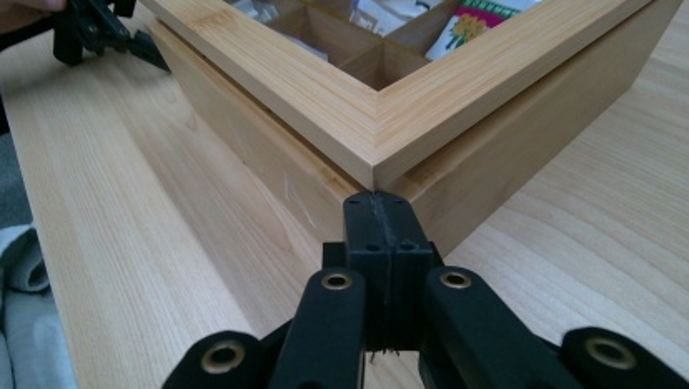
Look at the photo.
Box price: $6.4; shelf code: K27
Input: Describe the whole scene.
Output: A wooden box with a mitred frame on top sits on a pale wood-grain table, with small packets in its compartments. A black gripper with brass-coloured rings at its joints reaches the near corner, and another black device is at the upper left with part of a hand beside it. Some greyish cloth is visible past the table's left edge.
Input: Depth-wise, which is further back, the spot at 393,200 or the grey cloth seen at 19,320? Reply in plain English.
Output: The grey cloth seen at 19,320, it's more distant.
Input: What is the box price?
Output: The box price is $6.4.
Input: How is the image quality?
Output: Slightly soft and grainy
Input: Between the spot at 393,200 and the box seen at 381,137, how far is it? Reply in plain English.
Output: It comes to 0.7 in.
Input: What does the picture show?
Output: A black gripper is at the corner of a wooden box with a framed lid and divided compartments, on a light wood-grain surface.
